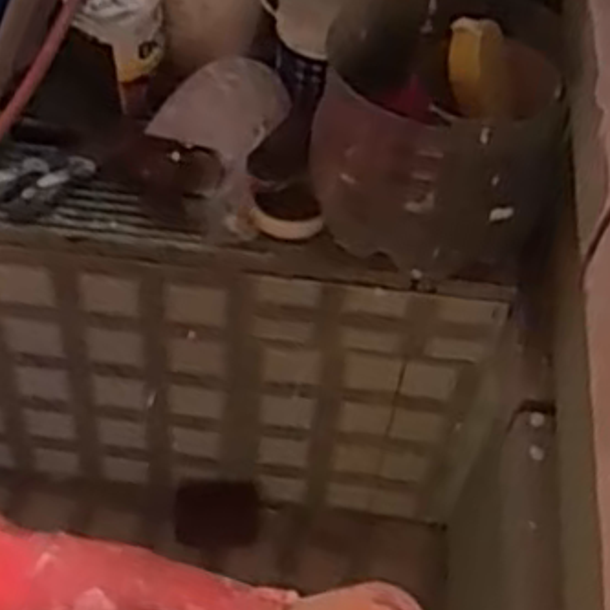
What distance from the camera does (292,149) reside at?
1.194 m

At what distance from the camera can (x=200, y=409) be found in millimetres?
1467

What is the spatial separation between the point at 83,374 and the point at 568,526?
2.075ft

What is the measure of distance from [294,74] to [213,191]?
0.155 m

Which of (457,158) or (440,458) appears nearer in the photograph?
(457,158)

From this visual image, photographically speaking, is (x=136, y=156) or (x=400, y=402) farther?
(x=400, y=402)

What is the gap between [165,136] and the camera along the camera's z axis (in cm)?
121.0

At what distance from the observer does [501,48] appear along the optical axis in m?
1.126

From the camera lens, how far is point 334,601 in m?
0.443

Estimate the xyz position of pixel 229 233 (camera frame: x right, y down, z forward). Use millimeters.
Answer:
(-81, -76, 1215)

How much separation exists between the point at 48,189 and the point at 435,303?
0.436 metres

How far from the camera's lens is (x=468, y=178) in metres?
1.056

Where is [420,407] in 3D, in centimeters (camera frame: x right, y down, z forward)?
(14.0, 12.6, 139.1)

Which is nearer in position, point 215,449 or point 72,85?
point 72,85

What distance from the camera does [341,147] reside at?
111.7cm

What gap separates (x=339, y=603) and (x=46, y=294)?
2.946 ft

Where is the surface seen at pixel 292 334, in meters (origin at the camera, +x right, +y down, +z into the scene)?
(-0.015, 0.034, 1.291)

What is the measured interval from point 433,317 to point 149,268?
12.38 inches

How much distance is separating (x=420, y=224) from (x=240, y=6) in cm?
36.1

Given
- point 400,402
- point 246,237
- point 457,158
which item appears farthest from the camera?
point 400,402

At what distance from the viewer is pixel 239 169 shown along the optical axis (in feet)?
3.941

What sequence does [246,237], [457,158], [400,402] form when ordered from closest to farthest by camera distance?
1. [457,158]
2. [246,237]
3. [400,402]

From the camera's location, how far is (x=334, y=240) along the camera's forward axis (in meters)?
1.191
